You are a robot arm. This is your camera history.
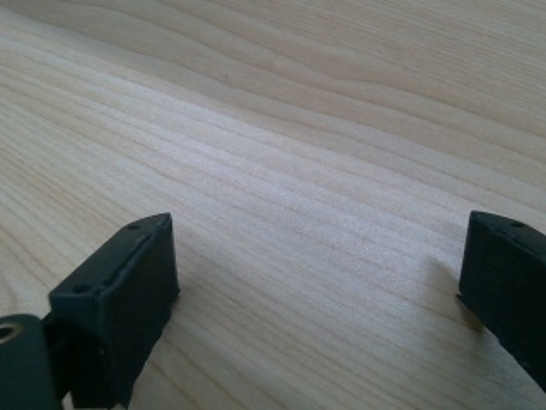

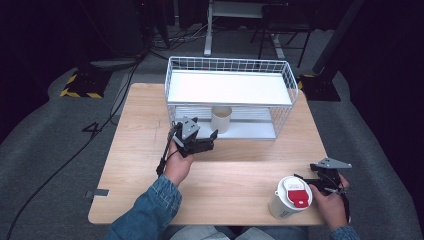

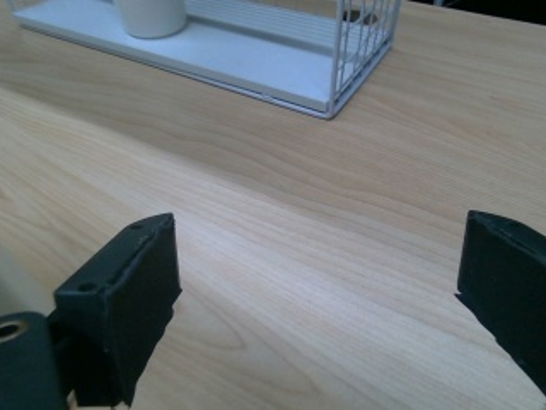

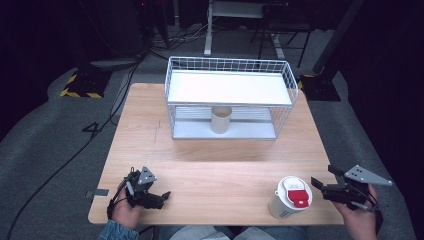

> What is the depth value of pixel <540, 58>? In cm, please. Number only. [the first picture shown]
14.6
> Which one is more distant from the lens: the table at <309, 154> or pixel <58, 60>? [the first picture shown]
pixel <58, 60>
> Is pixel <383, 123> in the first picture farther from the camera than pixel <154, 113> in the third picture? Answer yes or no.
No.
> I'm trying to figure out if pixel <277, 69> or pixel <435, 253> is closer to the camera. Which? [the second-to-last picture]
pixel <435, 253>
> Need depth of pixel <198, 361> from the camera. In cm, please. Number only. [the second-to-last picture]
17.5
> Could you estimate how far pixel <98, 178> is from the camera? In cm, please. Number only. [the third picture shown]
26.1
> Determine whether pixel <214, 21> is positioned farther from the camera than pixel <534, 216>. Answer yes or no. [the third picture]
Yes.
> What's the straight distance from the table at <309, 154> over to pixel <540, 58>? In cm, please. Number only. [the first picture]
10.7
